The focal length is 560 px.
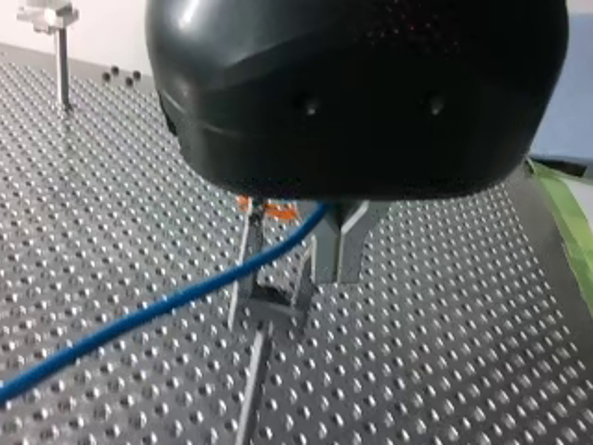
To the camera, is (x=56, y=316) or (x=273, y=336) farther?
(x=56, y=316)

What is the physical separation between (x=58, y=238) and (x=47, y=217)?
0.098 ft

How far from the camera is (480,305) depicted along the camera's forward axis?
461 millimetres

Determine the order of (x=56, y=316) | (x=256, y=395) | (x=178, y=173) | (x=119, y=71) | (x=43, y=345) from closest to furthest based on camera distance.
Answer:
1. (x=256, y=395)
2. (x=43, y=345)
3. (x=56, y=316)
4. (x=178, y=173)
5. (x=119, y=71)

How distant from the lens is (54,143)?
1.842 ft

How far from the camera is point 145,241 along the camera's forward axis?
449 millimetres

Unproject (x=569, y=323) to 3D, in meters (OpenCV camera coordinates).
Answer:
(0.223, 0.083, 0.460)

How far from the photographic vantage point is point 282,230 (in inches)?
19.71

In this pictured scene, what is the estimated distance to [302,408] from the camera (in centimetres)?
33.5

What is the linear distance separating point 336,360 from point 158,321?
0.399ft

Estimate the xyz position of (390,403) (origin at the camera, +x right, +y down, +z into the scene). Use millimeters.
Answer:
(59, 113, 350)

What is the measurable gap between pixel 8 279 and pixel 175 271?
112mm

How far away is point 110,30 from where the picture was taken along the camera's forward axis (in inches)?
36.32

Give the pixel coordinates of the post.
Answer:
(252,258)

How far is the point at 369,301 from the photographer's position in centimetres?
43.9

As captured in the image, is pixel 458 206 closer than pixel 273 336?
No

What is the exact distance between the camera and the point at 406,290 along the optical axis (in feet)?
1.501

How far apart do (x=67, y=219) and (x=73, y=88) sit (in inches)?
11.68
